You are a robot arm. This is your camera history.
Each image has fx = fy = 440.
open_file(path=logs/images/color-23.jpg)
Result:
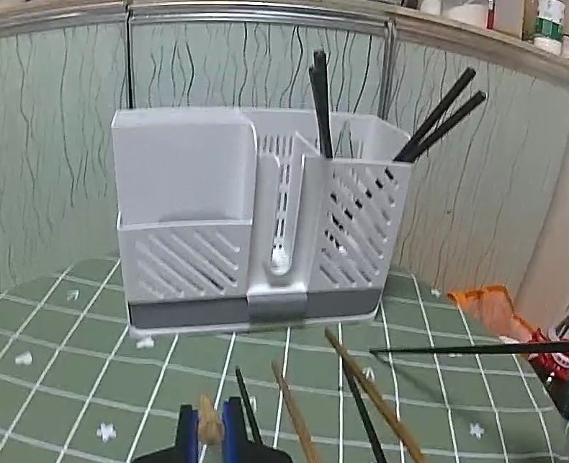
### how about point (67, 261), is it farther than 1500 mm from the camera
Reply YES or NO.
NO

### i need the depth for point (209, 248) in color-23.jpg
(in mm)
346

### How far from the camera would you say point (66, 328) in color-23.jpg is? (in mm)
363

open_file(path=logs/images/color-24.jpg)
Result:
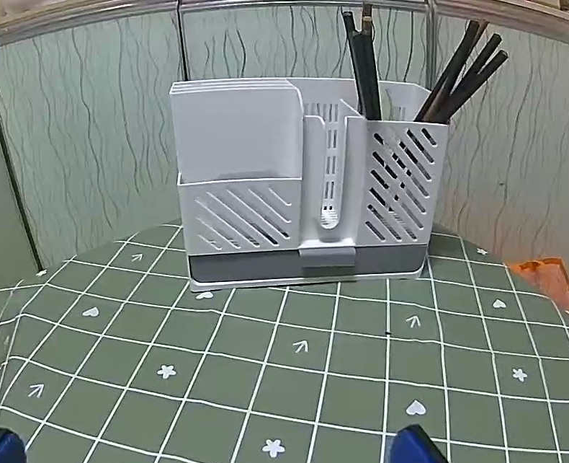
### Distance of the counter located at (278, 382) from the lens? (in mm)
318

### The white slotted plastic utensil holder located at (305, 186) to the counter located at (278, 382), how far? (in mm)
167

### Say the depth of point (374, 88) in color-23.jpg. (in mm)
767

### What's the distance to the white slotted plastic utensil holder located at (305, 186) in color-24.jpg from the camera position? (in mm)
385

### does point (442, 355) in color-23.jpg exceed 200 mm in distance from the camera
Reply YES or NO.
YES

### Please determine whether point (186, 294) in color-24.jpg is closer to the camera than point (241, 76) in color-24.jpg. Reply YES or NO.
YES

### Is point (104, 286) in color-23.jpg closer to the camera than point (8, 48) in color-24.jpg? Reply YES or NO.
YES

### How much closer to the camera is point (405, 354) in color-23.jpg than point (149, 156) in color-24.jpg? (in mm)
482

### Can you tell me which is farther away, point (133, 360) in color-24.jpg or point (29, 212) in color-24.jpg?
point (29, 212) in color-24.jpg

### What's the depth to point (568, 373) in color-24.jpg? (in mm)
324

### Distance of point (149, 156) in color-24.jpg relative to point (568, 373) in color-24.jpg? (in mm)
816

